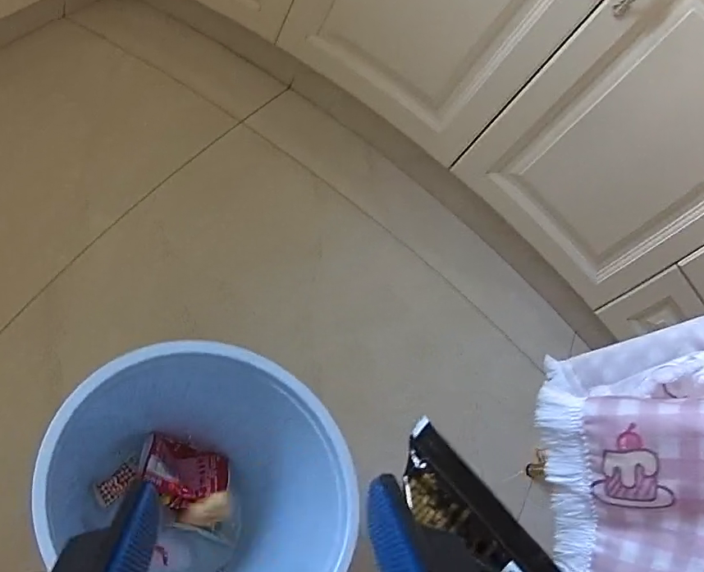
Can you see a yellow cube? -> No
Quick sanity check: the point at (325, 269) more than 50 in out from the camera? -> No
What's the 3D distance the red wrapper at (187, 471) to the point at (80, 308) (inches)? -> The estimated distance from the point at (80, 308) to the red wrapper at (187, 471) is 10.3 in.
Which is more close to camera, the point at (614, 569) or the light blue bin at (306, 438)? -> Of the light blue bin at (306, 438) and the point at (614, 569), the one nearer the lens is the point at (614, 569).
